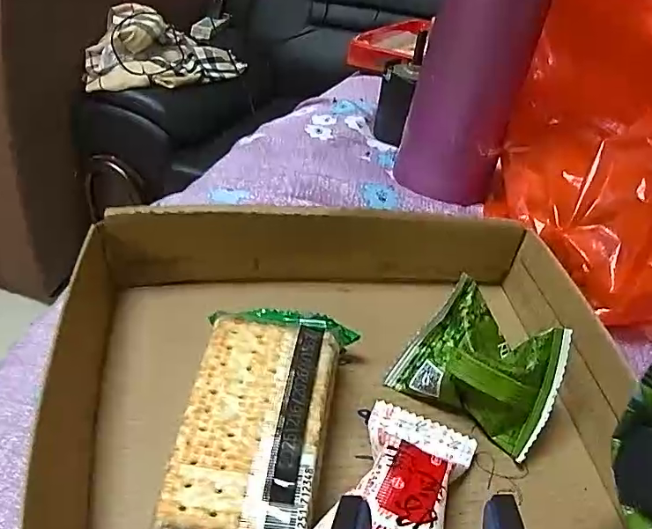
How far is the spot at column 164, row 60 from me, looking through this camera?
Close to 1180mm.
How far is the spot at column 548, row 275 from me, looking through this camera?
Close to 238mm.
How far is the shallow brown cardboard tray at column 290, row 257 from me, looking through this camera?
Close to 248mm.
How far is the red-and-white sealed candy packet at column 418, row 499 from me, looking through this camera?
Close to 143mm.
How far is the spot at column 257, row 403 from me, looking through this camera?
Close to 172mm.
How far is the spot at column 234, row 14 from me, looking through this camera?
Close to 1512mm.
